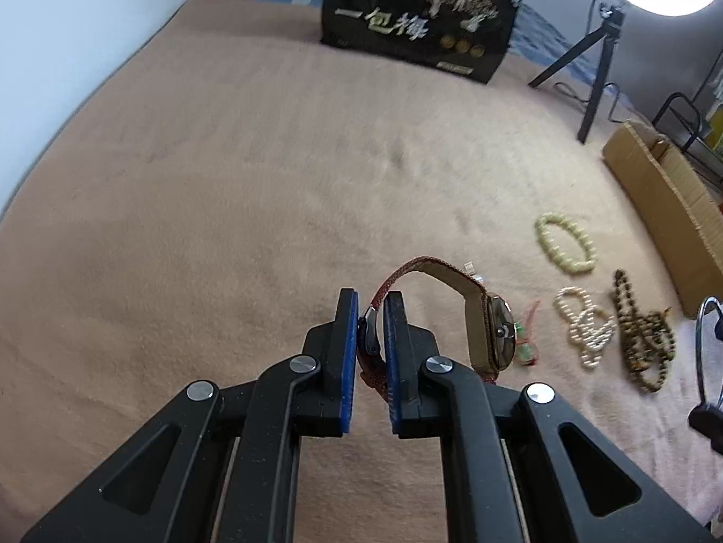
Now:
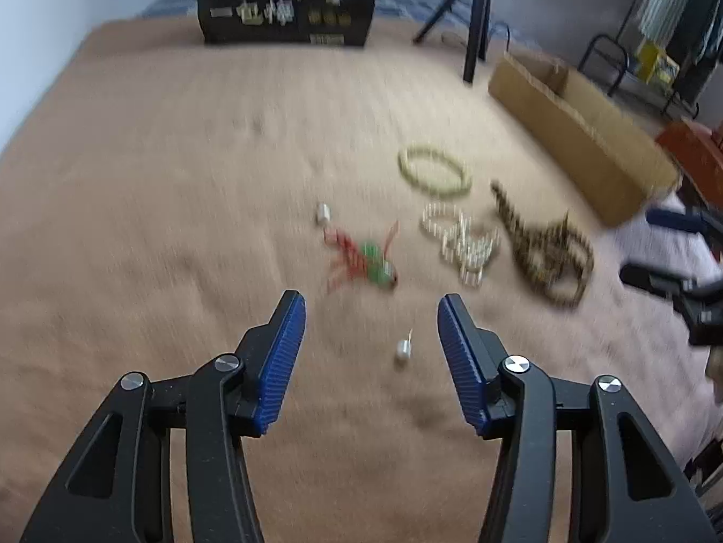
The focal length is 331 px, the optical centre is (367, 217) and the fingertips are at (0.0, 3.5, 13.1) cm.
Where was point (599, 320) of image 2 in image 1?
[668, 406]
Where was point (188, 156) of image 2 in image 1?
[321, 179]
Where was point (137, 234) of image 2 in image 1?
[257, 270]
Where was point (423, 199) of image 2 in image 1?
[556, 274]
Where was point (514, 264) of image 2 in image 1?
[620, 348]
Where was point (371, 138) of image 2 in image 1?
[511, 197]
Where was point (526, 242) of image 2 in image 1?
[634, 329]
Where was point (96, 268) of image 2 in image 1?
[197, 300]
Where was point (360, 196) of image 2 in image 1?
[505, 264]
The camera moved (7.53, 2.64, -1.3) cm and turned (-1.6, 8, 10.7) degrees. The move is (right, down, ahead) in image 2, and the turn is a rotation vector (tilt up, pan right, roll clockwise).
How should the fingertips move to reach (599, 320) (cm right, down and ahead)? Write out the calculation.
In image 1: (668, 406)
Lens distortion: too large to triangulate
Depth by eye ≈ 20.7 cm
Right of the camera ≈ 18.6 cm
Down from the camera ≈ 8.3 cm
From the fingertips = (right, down, depth) - fingertips = (18.6, 8.3, 20.7) - (0.0, 3.5, 13.1) = (18.6, 4.8, 7.6) cm
Between the fingers? no
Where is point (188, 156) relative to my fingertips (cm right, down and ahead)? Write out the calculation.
In image 1: (321, 179)
Lens distortion: too large to triangulate
Depth by eye ≈ 23.6 cm
Right of the camera ≈ -14.4 cm
Down from the camera ≈ -4.9 cm
From the fingertips = (right, down, depth) - fingertips = (-14.4, -4.9, 23.6) - (0.0, 3.5, 13.1) = (-14.4, -8.4, 10.5) cm
Between the fingers? no
